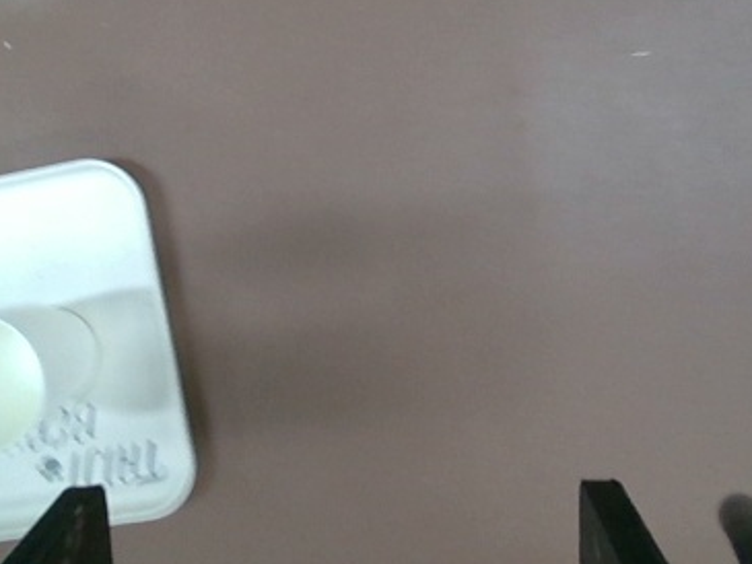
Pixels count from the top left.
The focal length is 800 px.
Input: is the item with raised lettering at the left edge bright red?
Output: No, it's white
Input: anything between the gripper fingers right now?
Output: No, nothing held
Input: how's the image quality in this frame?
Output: The image is a bit soft and grainy, with the pale areas on the left looking bright.
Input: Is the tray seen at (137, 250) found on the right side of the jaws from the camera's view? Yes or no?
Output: no
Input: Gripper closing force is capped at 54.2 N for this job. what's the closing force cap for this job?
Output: The closing force cap is 54.2 N.
